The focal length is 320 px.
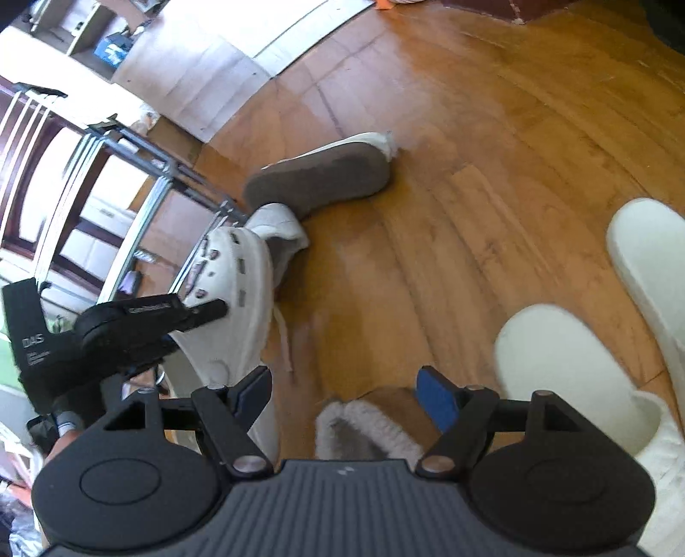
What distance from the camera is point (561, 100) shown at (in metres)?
0.266

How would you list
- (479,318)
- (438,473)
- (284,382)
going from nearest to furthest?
(438,473) < (479,318) < (284,382)

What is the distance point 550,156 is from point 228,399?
352 millimetres

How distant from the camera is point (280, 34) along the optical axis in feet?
2.996

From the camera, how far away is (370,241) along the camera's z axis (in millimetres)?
369

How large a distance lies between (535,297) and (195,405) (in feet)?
0.838

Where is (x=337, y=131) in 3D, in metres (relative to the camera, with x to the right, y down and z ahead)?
(-0.011, -0.306, 0.545)

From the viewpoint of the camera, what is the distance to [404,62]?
0.509m

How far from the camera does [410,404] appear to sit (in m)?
0.251

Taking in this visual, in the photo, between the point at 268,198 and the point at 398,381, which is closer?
the point at 398,381

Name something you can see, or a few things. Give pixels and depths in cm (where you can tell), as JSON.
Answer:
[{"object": "fur-lined slipper", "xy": [363, 432]}, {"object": "wooden floor", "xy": [492, 150], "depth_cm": 31.3}]

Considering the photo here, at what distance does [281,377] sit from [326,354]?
69 millimetres

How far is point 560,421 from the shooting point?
2.65 inches

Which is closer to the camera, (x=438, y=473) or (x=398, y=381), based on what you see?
(x=438, y=473)

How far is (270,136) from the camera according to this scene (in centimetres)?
77.1

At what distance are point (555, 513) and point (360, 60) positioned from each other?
86.7 cm

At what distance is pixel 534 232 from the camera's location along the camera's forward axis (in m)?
0.253

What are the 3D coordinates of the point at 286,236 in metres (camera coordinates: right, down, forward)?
(-0.073, -0.075, 0.403)
